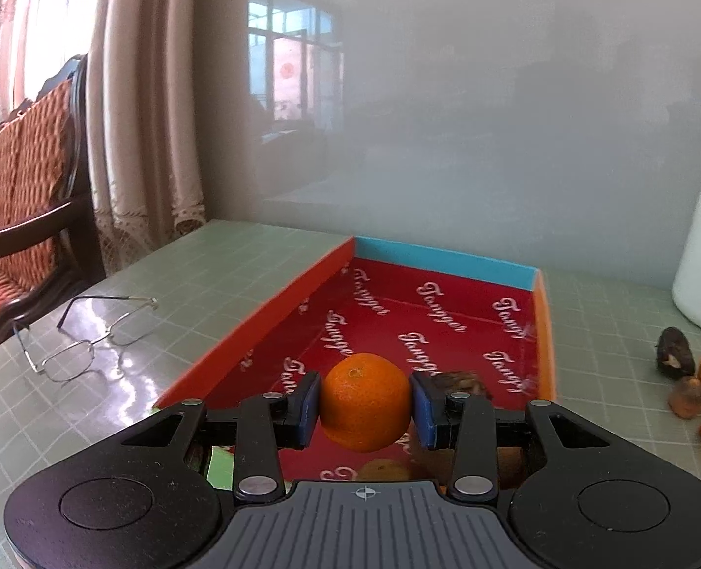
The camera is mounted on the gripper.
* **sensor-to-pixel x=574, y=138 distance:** 15.0 inches
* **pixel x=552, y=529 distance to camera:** 1.7 inches
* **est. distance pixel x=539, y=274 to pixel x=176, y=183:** 22.7 inches
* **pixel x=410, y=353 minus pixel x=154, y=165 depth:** -11.4 inches
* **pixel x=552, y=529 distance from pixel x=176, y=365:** 11.0 inches
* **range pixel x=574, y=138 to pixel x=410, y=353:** 14.0 inches
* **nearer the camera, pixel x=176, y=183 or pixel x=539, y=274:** pixel x=539, y=274
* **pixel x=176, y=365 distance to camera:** 10.4 inches
